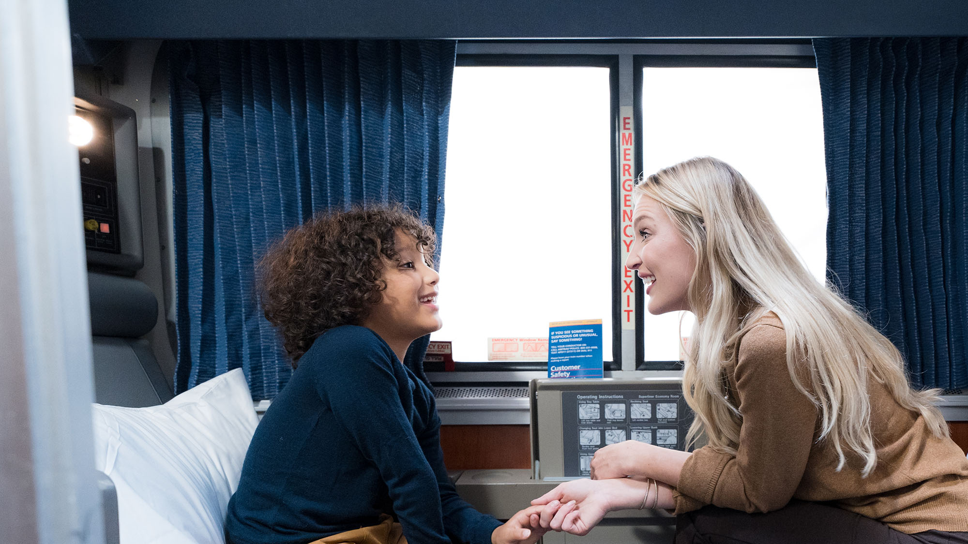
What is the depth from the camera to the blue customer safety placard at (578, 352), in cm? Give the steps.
Opposite edges: (575, 320), (575, 377)
Real size parallel to the image plane ≈ 16.4 cm
Size in the image = 377 − 320 = 57 px
Focal length ≈ 590 px
Depth = focal length × real size / size in the image = 590 × 16.4 / 57 = 169.8 cm
